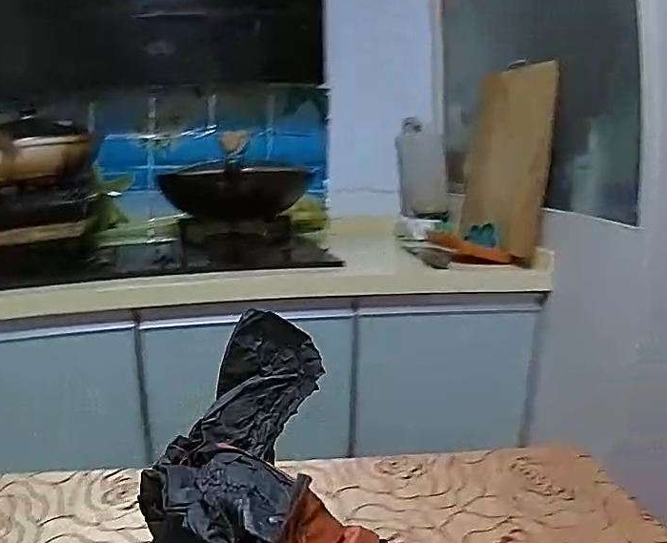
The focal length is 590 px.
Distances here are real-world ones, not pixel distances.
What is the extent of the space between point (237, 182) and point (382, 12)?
2.469 ft

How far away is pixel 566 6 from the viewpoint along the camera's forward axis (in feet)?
3.165

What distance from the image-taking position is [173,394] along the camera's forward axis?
36.44 inches

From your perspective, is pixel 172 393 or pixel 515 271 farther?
pixel 515 271

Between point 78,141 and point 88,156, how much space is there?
0.192ft

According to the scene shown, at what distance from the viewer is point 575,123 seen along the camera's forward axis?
0.996 metres

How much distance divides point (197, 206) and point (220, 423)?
3.272ft

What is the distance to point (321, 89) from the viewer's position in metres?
1.456

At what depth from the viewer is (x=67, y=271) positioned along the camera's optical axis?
0.973 metres

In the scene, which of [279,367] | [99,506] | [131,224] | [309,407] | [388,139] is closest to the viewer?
[279,367]

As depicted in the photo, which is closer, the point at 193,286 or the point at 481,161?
the point at 193,286

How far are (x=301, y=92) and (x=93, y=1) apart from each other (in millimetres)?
552

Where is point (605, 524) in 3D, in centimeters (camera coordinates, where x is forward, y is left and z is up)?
(44.8, -25.0, -20.7)

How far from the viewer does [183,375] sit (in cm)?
92.5

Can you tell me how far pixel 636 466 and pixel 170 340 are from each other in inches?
32.32

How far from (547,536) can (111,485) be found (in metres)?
0.393

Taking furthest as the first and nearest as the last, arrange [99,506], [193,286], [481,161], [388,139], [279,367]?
[388,139] > [481,161] > [193,286] > [99,506] > [279,367]

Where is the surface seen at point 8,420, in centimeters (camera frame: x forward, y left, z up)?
(85.1, 54.3, -22.8)

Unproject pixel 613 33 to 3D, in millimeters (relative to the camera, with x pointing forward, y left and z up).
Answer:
(851, -466, 420)

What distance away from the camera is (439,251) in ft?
3.794

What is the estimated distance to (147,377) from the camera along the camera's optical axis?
910 millimetres

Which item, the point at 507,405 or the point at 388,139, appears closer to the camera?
the point at 507,405

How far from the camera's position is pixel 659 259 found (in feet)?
2.658
